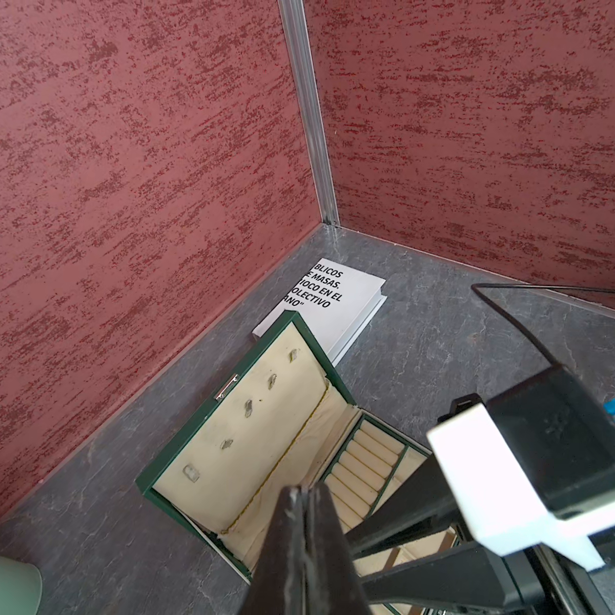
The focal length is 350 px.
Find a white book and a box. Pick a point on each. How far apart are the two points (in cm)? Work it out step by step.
White book: at (336, 298), depth ≈ 65.2 cm
Box: at (279, 430), depth ≈ 42.6 cm
Difference in the image plane ≈ 18.3 cm
Depth difference = 65.2 − 42.6 = 22.6 cm
Total distance = √(difference in the image plane² + depth difference²) = √(18.3² + 22.6²) = 29.1 cm
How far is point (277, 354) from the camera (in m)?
0.420
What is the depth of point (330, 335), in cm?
59.5
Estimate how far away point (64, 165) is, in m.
0.483
